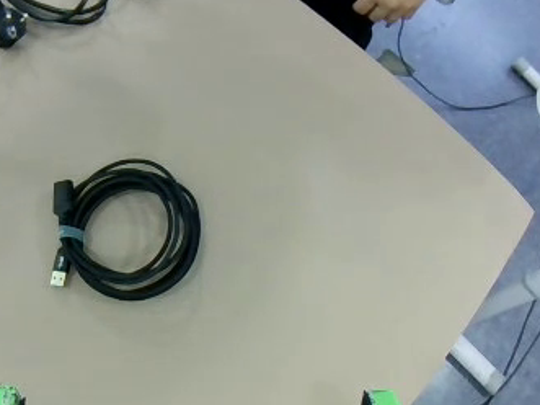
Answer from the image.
Tell me how far into the scene the spot at [475, 62] sits, measured from the camera. Measure in m. Tell me briefly. Answer: In this image, the depth of the spot at [475, 62] is roughly 1.935 m.
Looking at this photo, would you say the spot at [139, 324] is nearer to the camera than the spot at [279, 131]? Answer: Yep
How far is the spot at [193, 364] from where the picture was taken? Measure in m. Tell me briefly. Answer: The camera is separated from the spot at [193, 364] by 0.488 m.
what is distance of the spot at [185, 364] to the camera
Measure in m. Tell me briefly. Answer: Along the camera's viewing axis, the spot at [185, 364] is 0.486 m out.
